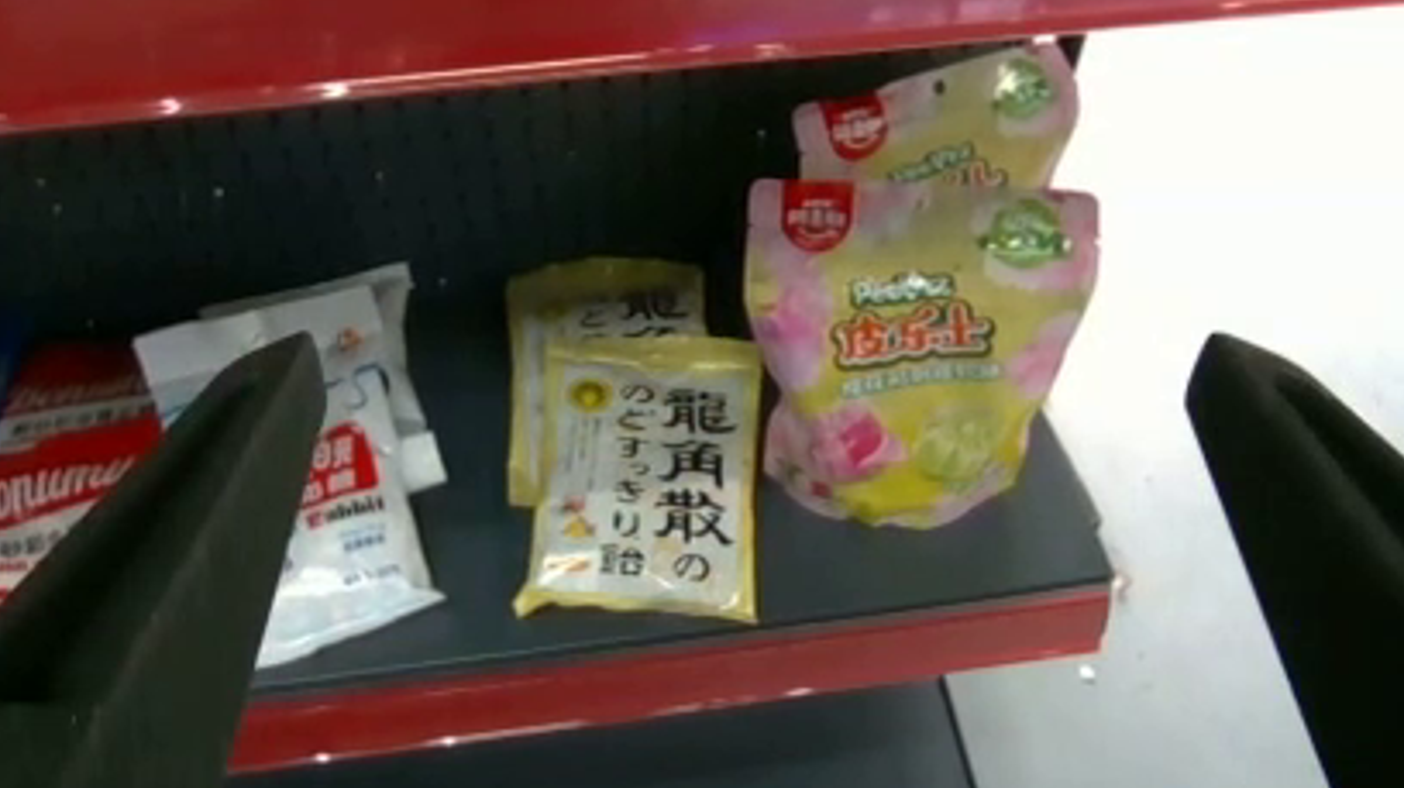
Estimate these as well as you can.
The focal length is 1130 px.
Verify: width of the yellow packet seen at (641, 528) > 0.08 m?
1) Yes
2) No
1) Yes
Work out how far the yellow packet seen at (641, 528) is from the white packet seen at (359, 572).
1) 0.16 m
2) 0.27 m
1) 0.16 m
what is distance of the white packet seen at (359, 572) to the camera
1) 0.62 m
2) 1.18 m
1) 0.62 m
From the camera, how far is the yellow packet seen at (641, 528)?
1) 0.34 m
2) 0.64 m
2) 0.64 m
